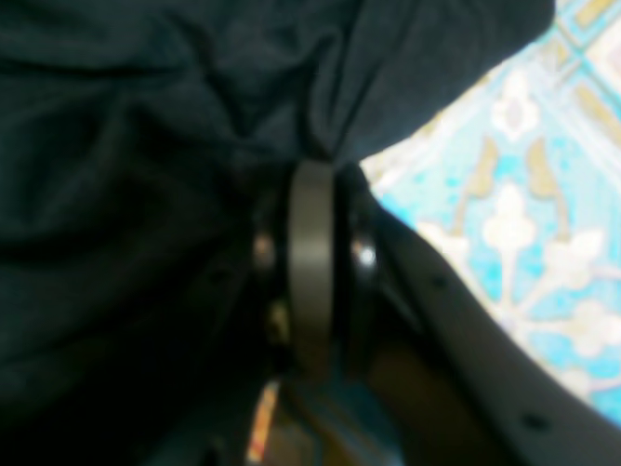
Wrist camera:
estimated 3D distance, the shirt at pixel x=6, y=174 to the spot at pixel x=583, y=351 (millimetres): 140
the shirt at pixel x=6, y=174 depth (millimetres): 115
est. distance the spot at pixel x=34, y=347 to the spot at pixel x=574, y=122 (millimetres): 136
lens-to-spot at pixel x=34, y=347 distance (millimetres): 117
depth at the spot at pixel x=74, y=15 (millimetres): 114
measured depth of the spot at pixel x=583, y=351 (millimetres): 121
